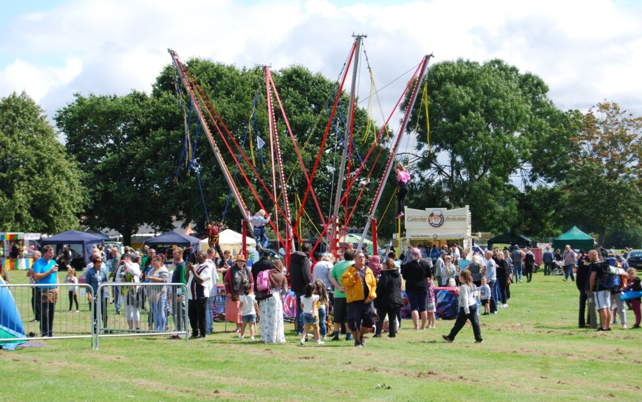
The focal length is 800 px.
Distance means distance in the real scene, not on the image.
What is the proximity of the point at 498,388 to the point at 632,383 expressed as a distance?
78.8 inches

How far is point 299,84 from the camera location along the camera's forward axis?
54.4 m

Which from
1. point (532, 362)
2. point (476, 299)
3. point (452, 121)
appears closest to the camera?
point (532, 362)

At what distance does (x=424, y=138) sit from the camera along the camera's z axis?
49.3m

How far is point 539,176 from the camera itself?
2114 inches

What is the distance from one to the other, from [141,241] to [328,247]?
143 feet

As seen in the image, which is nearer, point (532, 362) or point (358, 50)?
point (532, 362)

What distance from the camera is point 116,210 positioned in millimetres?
52940

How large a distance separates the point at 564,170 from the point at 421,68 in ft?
97.4

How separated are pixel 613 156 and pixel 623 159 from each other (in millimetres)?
667

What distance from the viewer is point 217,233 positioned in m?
30.8

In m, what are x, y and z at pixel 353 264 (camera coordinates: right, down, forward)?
(0.58, 1.11, 13.97)

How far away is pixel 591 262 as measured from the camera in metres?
16.7

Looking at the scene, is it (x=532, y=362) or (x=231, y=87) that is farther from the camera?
(x=231, y=87)

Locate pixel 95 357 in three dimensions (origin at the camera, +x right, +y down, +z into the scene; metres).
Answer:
(-3.37, 2.34, 12.00)

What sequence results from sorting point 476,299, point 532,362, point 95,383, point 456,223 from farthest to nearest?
point 456,223
point 476,299
point 532,362
point 95,383

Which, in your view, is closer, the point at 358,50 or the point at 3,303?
the point at 3,303

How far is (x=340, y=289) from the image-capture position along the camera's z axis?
14.3 meters

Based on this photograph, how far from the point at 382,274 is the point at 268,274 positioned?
2.32m

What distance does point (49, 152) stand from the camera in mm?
51887

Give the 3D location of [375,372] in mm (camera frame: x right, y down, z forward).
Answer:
(749, 2350, 10940)

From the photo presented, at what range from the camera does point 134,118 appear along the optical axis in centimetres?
5298

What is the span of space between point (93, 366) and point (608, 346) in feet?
28.6
